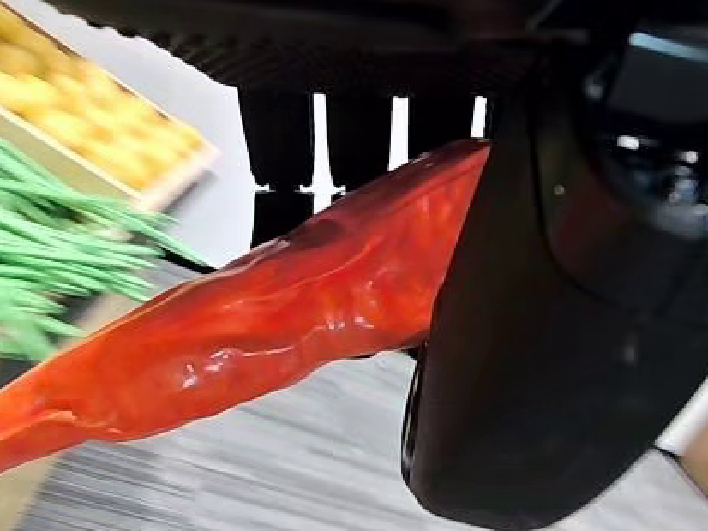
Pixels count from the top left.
depth of point (378, 218)
About 108 millimeters.
Guess how far point (177, 47) is from the lens.
About 71 millimeters.
Checking: how far is point (417, 300) from my camera right now?
About 110 millimeters.
Find the real distance, not the image one, between point (486, 136) and point (417, 300).
About 45 millimeters.
What's the distance to point (395, 24) from the camera position?
About 52 millimeters.
Length of the straight line joining point (177, 47) and point (395, 24)?
About 34 millimeters.
What's the distance from my viewpoint to point (486, 136)?
About 122 millimeters.
Quick one: depth of point (465, 494)?
About 81 millimeters.
